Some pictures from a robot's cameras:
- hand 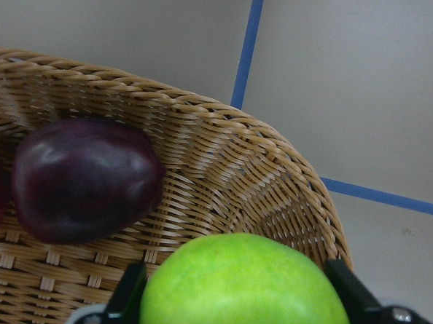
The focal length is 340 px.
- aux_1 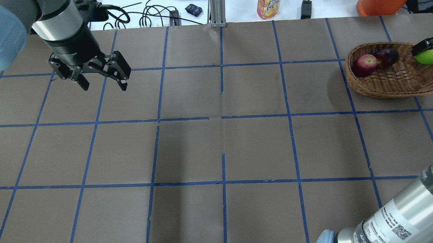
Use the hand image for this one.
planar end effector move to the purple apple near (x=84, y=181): left by 0.08 metres, up by 0.04 metres
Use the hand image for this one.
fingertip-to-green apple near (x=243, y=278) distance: 0.04 metres
